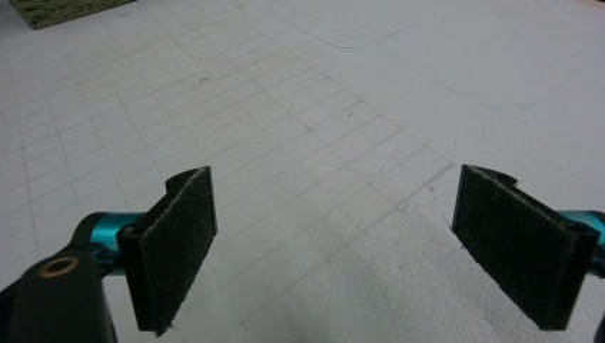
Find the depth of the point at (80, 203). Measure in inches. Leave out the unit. 7.2
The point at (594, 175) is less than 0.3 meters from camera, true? Yes.
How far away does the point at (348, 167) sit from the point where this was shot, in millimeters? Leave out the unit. 187
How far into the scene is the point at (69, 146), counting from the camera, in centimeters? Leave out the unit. 21.6
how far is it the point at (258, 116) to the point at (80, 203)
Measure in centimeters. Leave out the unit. 12.3
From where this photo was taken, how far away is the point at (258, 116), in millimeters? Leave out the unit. 224
